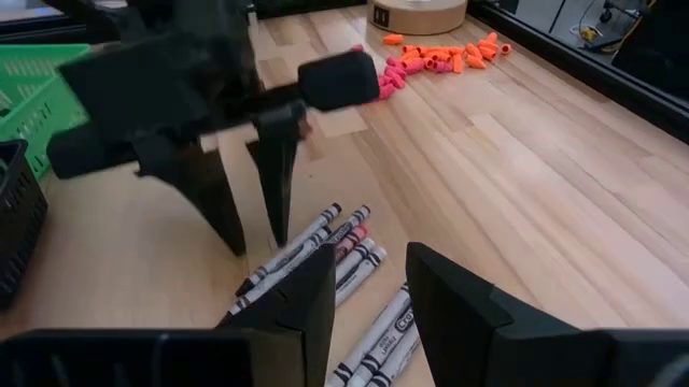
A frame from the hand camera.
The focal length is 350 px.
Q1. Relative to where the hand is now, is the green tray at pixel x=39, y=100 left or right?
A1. left

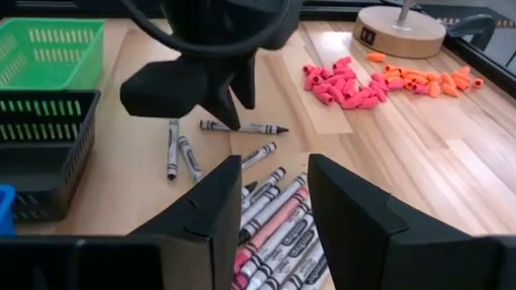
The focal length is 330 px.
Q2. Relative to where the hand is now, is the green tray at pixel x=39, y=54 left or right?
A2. left

